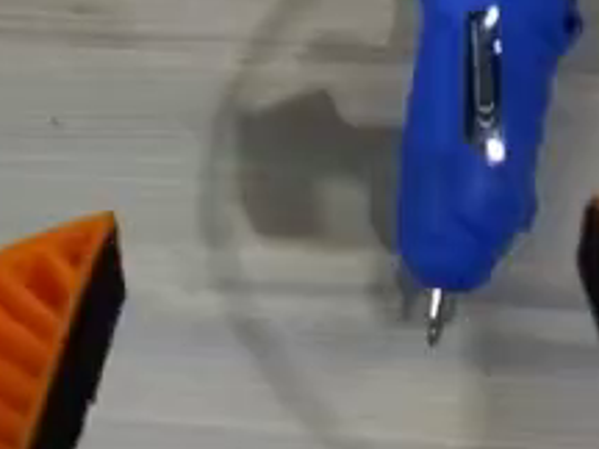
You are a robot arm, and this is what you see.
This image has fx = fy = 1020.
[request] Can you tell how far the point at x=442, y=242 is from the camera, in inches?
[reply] 13.1 inches.
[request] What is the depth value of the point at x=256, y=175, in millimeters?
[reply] 379 millimeters.
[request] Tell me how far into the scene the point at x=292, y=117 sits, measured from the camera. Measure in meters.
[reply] 0.373 meters.
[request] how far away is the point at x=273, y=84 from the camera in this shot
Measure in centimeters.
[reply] 37.1 centimeters.
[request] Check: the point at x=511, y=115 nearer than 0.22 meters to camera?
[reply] No.
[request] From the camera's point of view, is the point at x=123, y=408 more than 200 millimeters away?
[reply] Yes.
